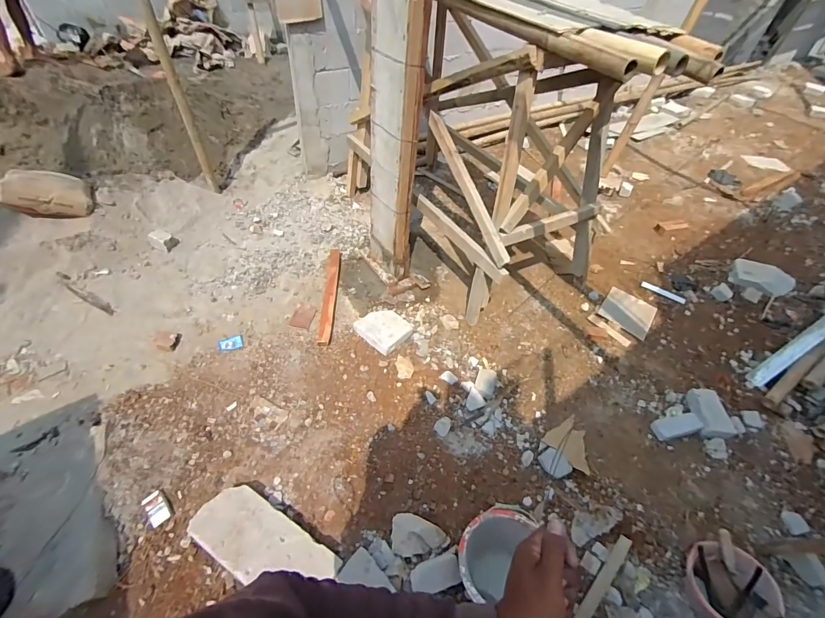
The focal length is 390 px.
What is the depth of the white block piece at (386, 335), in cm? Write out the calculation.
Endpoints: (359, 318), (395, 349)
Physical size ≈ 23.9 cm
Apparent size = sqrt((395 - 359)^2 + (349 - 318)^2) = 48 px
Depth = focal length * physical size / apparent size = 390 * 23.9 / 48 = 194.2 cm
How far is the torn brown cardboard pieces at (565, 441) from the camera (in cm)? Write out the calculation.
Endpoints: (544, 436), (590, 473)
Physical size ≈ 25.2 cm
Apparent size = sqrt((590 - 544)^2 + (473 - 436)^2) = 59 px
Depth = focal length * physical size / apparent size = 390 * 25.2 / 59 = 166.6 cm
